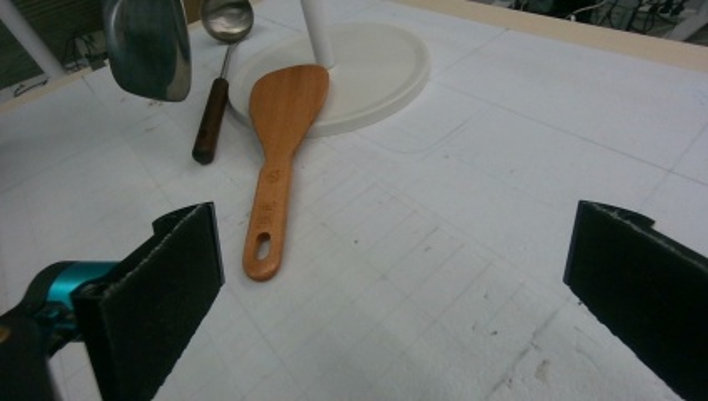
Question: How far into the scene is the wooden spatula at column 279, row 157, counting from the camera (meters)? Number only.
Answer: 0.274

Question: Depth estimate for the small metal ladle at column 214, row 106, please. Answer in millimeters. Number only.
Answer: 349

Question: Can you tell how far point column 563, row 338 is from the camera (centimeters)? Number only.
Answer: 17.1

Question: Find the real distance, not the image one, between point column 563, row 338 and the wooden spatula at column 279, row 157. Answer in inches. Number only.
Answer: 8.3

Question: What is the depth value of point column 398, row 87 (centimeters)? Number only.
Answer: 32.7

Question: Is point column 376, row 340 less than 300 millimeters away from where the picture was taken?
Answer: Yes

